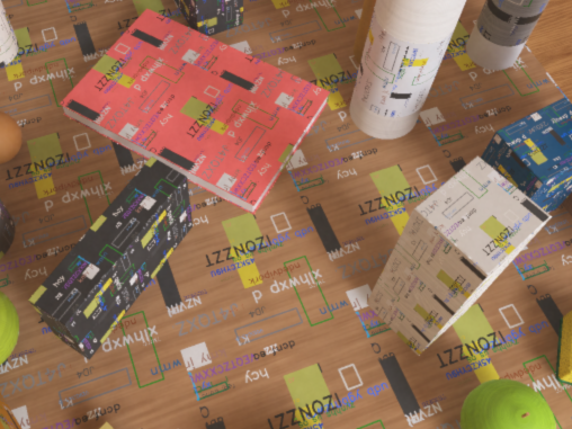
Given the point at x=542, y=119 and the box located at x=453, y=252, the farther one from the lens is the point at x=542, y=119.
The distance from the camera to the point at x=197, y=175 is 26.3 inches.
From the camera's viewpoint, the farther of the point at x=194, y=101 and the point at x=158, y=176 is the point at x=194, y=101.
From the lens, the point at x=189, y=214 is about 24.9 inches away.
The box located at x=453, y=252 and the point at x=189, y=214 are 10.6 inches apart.
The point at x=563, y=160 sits 23.1 inches from the camera.
